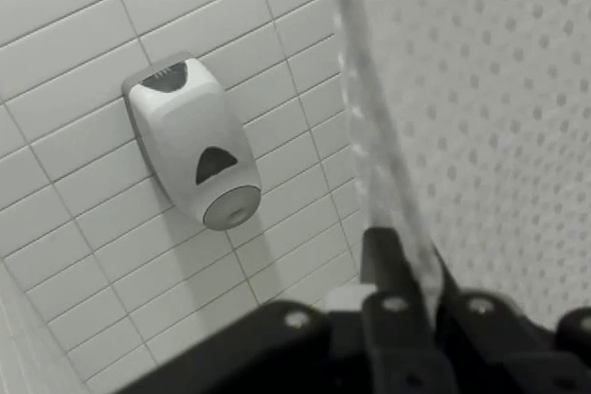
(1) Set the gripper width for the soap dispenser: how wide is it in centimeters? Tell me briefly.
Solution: Probably around 16.8 centimeters.
